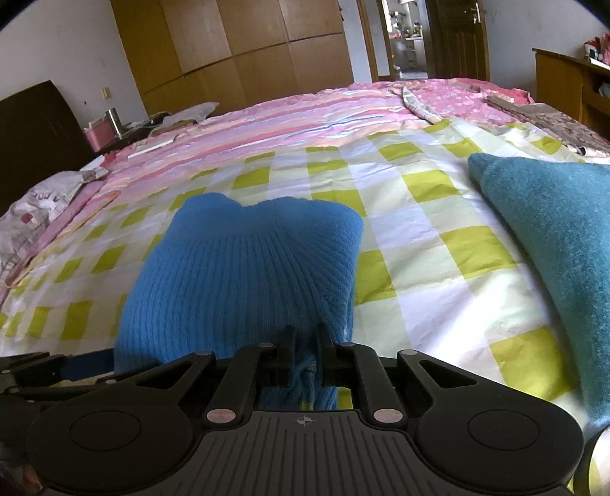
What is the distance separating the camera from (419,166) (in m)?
0.343

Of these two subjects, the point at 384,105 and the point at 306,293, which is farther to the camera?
the point at 384,105

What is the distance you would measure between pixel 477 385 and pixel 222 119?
1179 mm

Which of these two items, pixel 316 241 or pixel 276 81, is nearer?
pixel 316 241

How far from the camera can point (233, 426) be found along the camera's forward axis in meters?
0.054

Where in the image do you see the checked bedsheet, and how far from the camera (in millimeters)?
[426,244], 242 millimeters

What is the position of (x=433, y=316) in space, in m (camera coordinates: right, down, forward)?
(0.092, 0.037, 0.189)

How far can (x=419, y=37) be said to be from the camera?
3625 mm

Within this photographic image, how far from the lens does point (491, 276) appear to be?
0.644 ft

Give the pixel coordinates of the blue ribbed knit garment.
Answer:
(244, 263)

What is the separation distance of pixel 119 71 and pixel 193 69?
2.089ft

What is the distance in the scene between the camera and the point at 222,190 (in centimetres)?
41.2

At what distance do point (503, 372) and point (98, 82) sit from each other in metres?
2.395

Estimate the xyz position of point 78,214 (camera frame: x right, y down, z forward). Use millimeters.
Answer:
(-716, -155, 677)

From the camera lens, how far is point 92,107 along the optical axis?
1279mm

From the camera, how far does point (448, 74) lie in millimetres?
2243

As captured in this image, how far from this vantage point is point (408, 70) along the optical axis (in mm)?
3898

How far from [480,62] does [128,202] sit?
103.46 inches

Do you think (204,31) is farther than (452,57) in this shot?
No
